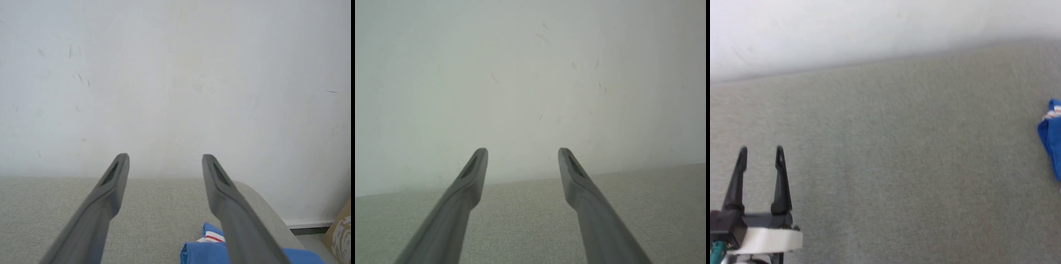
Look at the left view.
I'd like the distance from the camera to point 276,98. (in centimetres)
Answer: 51.5 centimetres
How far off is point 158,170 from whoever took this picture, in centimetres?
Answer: 57.0 centimetres
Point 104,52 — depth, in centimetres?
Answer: 41.8 centimetres
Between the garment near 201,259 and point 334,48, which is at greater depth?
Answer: point 334,48
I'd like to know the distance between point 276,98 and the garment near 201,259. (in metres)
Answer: 0.435 metres
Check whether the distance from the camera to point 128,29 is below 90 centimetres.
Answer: yes
